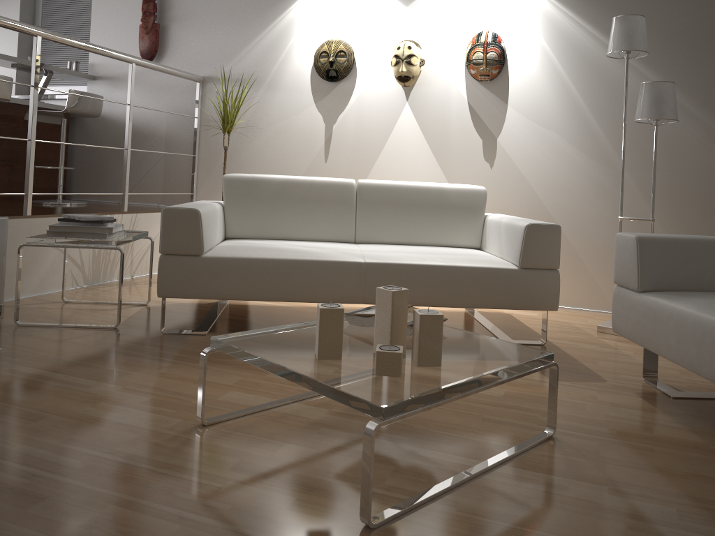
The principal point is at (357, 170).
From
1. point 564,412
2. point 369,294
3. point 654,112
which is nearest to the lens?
point 564,412

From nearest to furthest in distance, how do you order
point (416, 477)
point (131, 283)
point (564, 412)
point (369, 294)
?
point (416, 477), point (564, 412), point (369, 294), point (131, 283)

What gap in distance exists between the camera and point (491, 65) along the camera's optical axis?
159 inches

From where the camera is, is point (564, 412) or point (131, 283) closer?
point (564, 412)

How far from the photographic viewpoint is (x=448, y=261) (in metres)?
2.75

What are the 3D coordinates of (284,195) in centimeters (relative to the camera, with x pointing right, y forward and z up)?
(-39, 329, -14)

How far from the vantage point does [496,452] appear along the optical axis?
1677 millimetres

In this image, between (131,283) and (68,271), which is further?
(131,283)

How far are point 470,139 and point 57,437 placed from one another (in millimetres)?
3017

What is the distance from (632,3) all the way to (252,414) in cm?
326

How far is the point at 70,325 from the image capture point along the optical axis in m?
2.78

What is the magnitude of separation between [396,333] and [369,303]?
1.02 meters

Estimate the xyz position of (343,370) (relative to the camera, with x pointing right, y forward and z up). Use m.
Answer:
(-0.03, 1.53, -0.50)

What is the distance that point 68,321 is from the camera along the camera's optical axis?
2886 millimetres

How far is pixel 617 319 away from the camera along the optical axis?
233 centimetres

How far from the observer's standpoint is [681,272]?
222 centimetres

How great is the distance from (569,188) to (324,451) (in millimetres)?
2689

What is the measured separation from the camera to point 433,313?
5.28 feet

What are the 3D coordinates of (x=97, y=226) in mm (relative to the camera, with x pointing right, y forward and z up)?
(-1229, 2888, -266)

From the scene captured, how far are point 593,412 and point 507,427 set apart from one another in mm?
359

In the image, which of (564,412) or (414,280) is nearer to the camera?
(564,412)

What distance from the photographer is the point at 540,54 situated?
12.8 feet

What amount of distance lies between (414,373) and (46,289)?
9.03 feet
